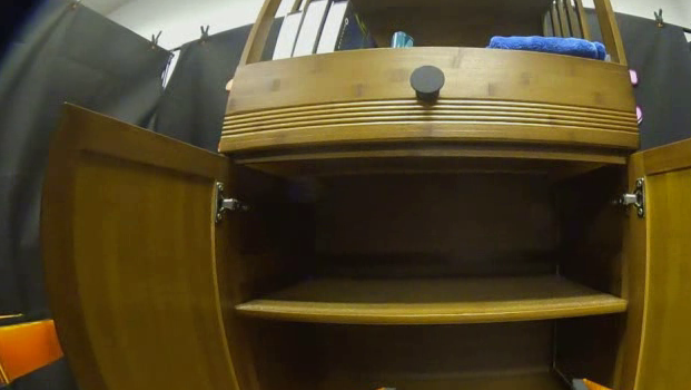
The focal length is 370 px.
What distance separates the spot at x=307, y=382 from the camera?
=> I'd say 27.1 in.
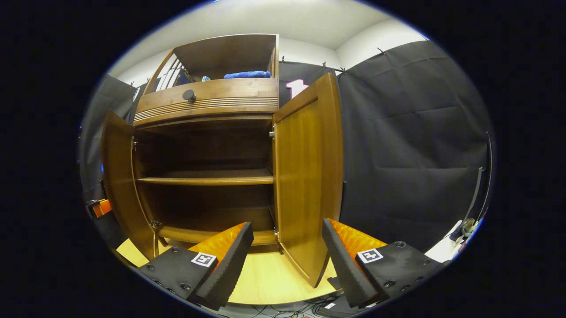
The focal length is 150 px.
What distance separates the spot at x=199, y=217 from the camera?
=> I'd say 25.7 in.
